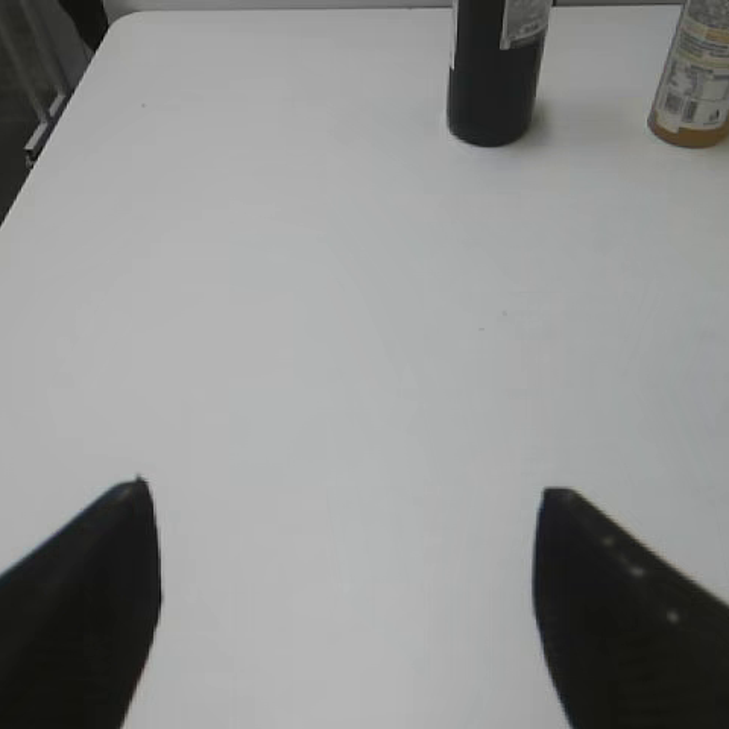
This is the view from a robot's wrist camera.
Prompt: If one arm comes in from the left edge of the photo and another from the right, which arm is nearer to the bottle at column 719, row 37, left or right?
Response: right

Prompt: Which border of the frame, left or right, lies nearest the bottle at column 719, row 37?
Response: right

